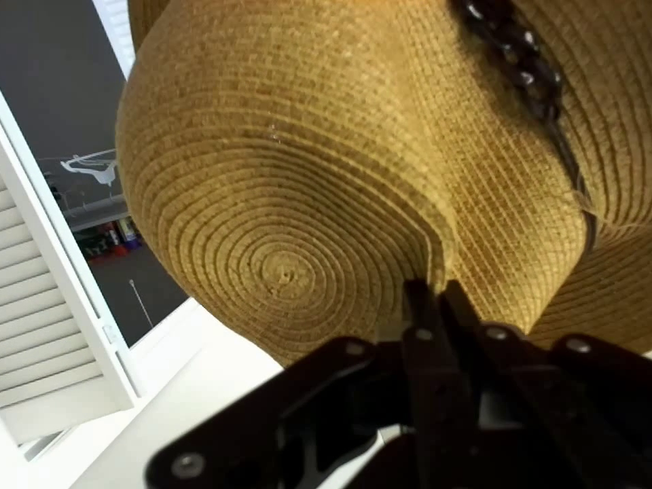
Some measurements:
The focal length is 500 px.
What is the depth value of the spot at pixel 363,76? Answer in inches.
5.6 inches
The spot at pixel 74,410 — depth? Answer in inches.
39.9 inches
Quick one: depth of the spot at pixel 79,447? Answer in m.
1.090 metres
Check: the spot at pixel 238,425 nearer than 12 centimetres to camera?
yes
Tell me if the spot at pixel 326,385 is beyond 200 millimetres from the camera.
no
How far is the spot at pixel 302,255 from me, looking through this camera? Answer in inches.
6.7 inches
